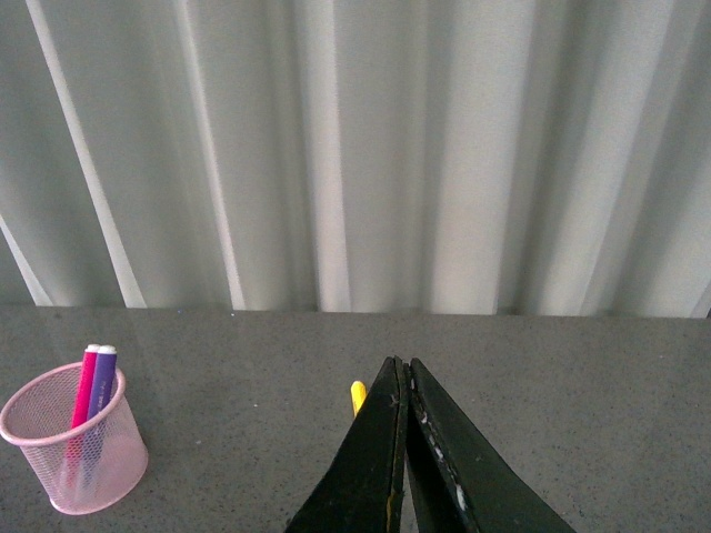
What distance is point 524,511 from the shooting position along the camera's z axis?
0.058 meters

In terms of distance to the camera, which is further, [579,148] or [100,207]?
[100,207]

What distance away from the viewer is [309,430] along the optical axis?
0.450 metres

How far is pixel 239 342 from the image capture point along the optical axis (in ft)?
1.911

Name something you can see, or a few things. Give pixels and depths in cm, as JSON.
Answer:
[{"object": "cup", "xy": [74, 453], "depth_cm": 33.3}]

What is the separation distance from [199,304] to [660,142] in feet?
2.205

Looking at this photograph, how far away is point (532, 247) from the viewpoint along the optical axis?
62.3cm

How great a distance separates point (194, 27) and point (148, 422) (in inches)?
16.39

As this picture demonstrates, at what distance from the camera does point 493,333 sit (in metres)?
0.590

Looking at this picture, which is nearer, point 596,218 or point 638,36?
point 638,36

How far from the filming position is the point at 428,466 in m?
0.073

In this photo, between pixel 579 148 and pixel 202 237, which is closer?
pixel 579 148

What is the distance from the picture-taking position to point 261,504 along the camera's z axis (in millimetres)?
379

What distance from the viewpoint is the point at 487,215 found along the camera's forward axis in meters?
0.552

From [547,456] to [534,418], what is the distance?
4.9 centimetres

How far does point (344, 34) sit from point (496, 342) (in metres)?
0.405

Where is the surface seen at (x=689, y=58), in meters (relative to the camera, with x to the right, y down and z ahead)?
(0.363, -0.233, 0.478)

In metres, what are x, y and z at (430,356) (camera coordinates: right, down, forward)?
(0.092, 0.106, 0.550)
